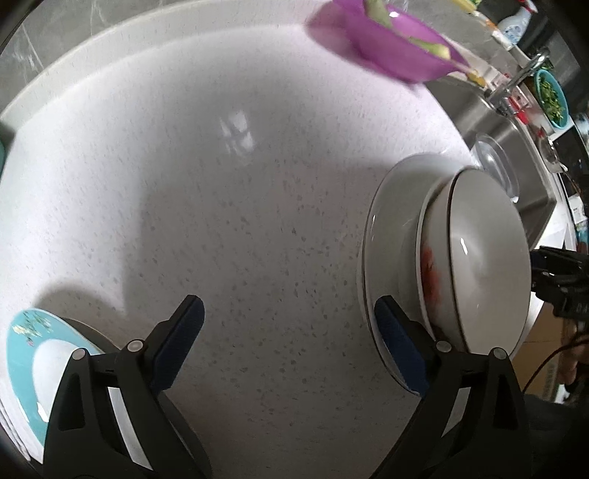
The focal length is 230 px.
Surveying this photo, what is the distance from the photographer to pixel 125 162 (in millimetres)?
170

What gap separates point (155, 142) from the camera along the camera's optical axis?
0.592 feet

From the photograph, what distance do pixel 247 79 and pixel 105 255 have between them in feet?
0.813

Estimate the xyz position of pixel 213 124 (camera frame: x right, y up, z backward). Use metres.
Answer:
(-0.077, 0.116, -0.197)

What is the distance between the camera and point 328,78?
0.256 meters

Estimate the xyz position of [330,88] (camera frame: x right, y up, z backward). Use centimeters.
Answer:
(5.1, 19.9, -24.8)

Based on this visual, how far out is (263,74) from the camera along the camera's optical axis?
0.234m

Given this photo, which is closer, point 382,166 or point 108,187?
point 108,187

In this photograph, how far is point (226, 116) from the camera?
0.202 meters

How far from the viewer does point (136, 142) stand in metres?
0.177

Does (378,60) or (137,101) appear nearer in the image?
(137,101)

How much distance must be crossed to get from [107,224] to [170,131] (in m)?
0.108

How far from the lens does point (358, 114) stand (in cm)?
23.9

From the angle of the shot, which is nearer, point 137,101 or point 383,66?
point 137,101

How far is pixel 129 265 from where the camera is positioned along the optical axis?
149mm

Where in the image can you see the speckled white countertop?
[228, 206]

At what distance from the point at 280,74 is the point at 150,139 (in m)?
0.181

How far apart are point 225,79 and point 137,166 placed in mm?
152
